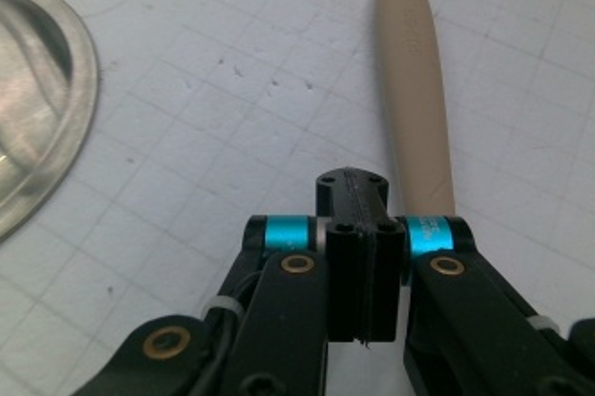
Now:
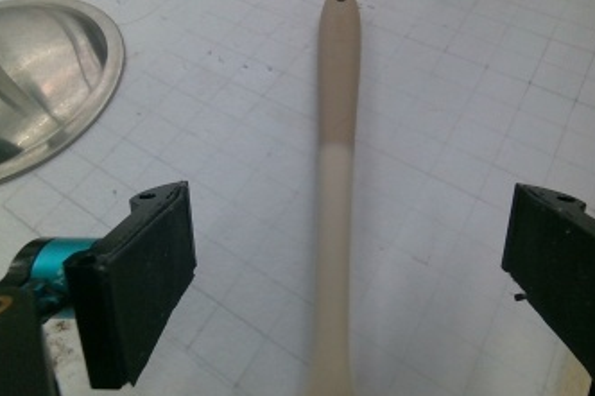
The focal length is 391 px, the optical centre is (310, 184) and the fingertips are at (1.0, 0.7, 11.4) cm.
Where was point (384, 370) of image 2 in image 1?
out of view
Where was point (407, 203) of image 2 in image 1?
[525, 291]
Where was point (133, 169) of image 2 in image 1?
[133, 251]
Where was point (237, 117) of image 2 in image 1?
[274, 163]
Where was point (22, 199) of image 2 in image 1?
out of view
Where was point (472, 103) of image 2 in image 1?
[587, 135]
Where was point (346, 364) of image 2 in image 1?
out of view
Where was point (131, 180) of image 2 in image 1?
[132, 269]
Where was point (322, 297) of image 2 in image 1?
out of view
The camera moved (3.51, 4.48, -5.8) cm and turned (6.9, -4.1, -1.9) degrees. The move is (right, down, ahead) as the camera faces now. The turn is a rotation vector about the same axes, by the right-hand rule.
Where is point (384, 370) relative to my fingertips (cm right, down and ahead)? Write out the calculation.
In image 1: out of view, so can't triangulate
Depth by eye ≈ 14.4 cm
Right of the camera = (x − centre x) × depth / focal length = (384 − 310) × 14.4 / 391 = 2.7 cm
Down from the camera = (y − centre y) × depth / focal length = (370 − 184) × 14.4 / 391 = 6.9 cm
Offset = (right, down, depth) − fingertips = (2.7, 6.9, 14.4) − (1.0, 0.7, 11.4) = (1.7, 6.2, 3.0) cm
Is that point where the fingertips would close? no
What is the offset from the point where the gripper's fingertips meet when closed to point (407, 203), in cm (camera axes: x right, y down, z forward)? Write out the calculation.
In image 1: (525, 291)
Lens distortion: small
Without the rotation = (525, 291) rotated by (-6.9, 4.1, 1.9) degrees = (569, 358)
Disparity in x = 569 − 407 = 162 px
Pixels from centre = 569 − 310 = 259 px
Depth = (focal length × move right − pixels from centre × move ahead) / disparity = (391 × 3.51 − 259 × (-5.8)) / 162 = (1372.41 − (-1502.2)) / 162 = 2874.61 / 162 = 17.7 cm
Right of the camera = (x − centre x) × depth / focal length = (407 − 310) × 17.7 / 391 = 4.4 cm
Down from the camera = (y − centre y) × depth / focal length = (203 − 184) × 17.7 / 391 = 0.9 cm
Offset = (right, down, depth) − fingertips = (4.4, 0.9, 17.7) − (1.0, 0.7, 11.4) = (3.4, 0.2, 6.3) cm
Is that point where the fingertips would close? no
